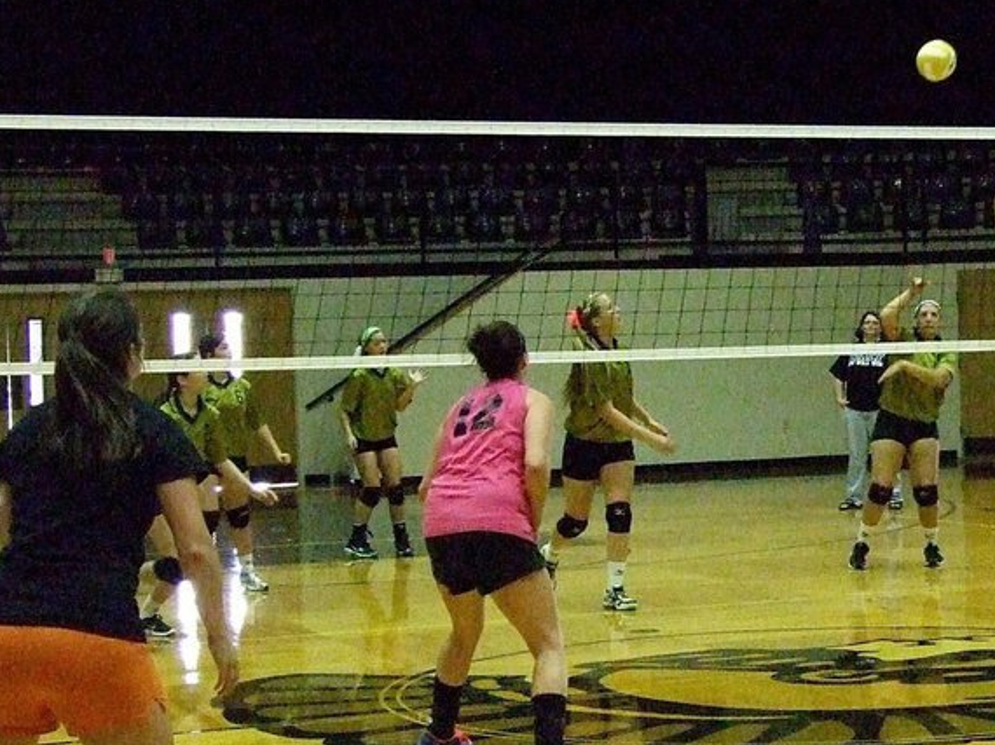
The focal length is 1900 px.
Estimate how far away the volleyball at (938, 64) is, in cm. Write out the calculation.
Opposite edges: (936, 38), (936, 83)
Physical span ≈ 20.5 cm
Span in pixels = 83 − 38 = 45 px
Depth = focal length × physical span / span in pixels = 1900 × 20.5 / 45 = 865.6 cm
